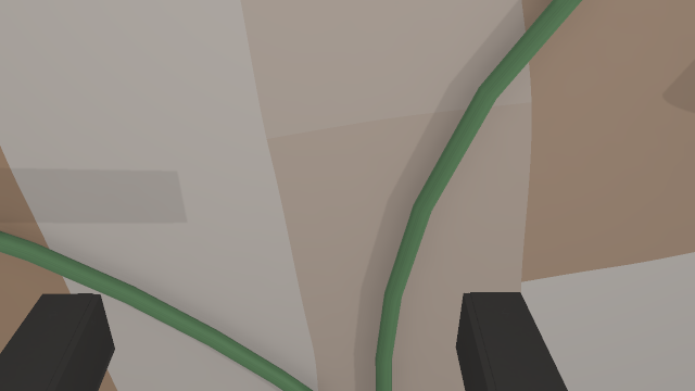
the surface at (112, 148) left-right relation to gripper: left
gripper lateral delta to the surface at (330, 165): 0.8 cm to the right
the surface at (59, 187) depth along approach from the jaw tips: 3.9 cm
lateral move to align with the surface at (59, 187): 5.6 cm to the left
